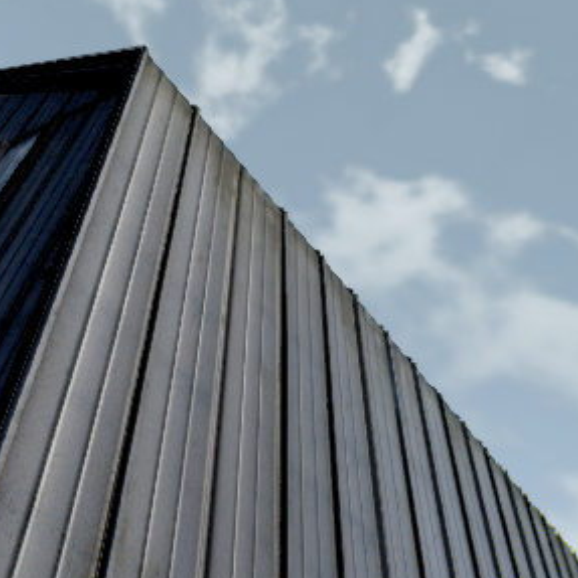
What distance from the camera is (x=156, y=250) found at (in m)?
8.56

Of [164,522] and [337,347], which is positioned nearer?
[164,522]

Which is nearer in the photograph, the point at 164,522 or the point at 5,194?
the point at 164,522

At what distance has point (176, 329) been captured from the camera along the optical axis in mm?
8396

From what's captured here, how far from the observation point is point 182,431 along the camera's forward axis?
7843 mm

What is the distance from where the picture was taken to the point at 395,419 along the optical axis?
1422 centimetres

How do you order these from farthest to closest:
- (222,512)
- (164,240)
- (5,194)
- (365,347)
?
(365,347) → (5,194) → (164,240) → (222,512)

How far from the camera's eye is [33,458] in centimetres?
586

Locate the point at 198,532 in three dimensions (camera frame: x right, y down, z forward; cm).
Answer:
(-102, 252, 755)

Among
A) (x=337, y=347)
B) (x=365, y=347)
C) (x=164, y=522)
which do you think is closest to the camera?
(x=164, y=522)

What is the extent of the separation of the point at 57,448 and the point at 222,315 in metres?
3.74

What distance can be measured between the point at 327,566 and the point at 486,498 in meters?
9.21

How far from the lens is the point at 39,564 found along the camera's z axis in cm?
564

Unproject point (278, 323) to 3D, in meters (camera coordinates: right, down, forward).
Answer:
(-0.21, 0.50, 11.06)

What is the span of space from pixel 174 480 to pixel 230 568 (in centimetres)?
121

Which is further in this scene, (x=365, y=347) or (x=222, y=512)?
(x=365, y=347)

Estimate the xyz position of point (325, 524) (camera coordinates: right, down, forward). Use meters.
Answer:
(0.45, 3.20, 10.09)

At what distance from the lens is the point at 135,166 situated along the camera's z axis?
8.80 meters

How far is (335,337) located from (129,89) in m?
6.30

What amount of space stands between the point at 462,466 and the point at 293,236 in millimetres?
7640

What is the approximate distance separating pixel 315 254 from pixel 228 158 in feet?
10.2

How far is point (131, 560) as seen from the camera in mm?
6564

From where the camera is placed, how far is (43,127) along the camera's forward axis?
1164 cm
